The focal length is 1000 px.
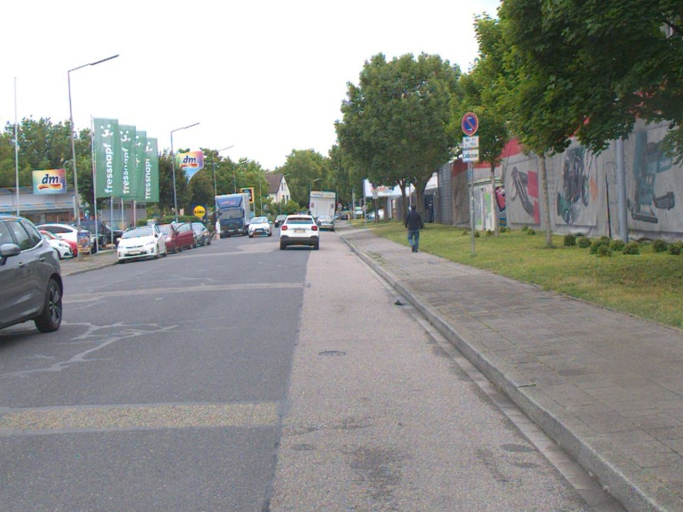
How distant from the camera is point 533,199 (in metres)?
41.5

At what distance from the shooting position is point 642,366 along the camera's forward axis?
866cm

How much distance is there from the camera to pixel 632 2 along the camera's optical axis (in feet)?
46.6

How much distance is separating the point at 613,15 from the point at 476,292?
5031mm

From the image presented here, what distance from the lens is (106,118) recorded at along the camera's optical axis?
171 ft

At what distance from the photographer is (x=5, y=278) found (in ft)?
39.6

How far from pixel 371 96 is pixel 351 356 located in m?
49.4

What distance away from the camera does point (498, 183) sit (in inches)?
2019

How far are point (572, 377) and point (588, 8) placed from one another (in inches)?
308

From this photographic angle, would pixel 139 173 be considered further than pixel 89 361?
Yes

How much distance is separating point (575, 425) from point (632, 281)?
32.5ft

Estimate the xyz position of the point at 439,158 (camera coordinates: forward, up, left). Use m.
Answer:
(59.64, 5.59, -5.88)

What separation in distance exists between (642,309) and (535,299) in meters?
2.74

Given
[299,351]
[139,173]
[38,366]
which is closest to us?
[38,366]

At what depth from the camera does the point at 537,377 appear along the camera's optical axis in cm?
856

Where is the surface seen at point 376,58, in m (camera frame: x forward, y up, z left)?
(61.20, 11.65, -2.16)

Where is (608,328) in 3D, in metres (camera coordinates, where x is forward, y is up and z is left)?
(11.06, -0.76, -2.95)

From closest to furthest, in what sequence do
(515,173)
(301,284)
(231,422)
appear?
(231,422) → (301,284) → (515,173)

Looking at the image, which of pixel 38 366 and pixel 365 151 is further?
pixel 365 151

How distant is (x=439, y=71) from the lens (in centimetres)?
6022

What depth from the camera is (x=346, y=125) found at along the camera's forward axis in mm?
59604

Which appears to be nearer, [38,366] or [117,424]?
[117,424]

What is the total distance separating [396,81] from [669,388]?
52.1 metres
